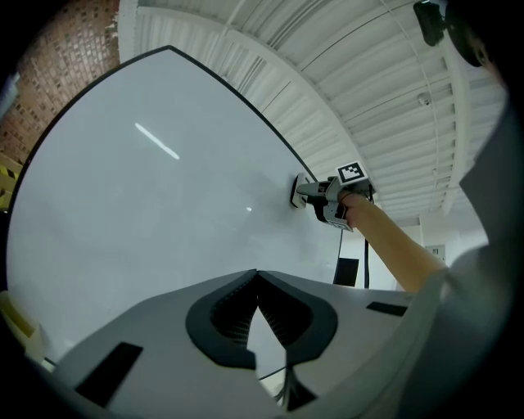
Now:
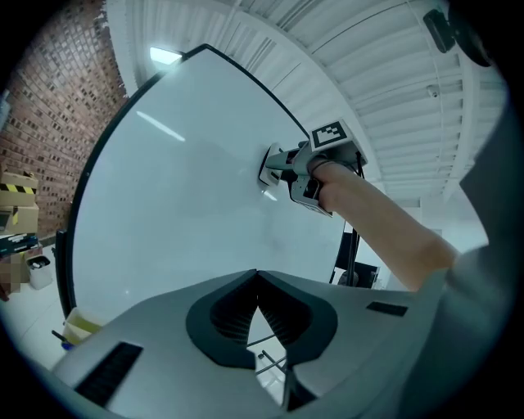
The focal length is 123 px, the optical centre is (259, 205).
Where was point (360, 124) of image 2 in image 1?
[353, 143]
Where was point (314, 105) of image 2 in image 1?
[306, 126]
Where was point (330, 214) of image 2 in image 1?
moved
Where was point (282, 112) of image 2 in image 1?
[248, 111]
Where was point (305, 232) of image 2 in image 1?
[279, 266]
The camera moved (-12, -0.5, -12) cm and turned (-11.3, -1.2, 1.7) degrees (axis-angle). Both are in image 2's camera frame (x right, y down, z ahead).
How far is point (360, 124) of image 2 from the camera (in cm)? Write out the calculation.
In image 1: (353, 143)
Lens distortion: too large to triangulate
Estimated depth ~ 109.0 cm
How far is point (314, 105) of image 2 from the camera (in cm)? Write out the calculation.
In image 1: (306, 126)
Lens distortion: too large to triangulate
Estimated depth ~ 128.3 cm
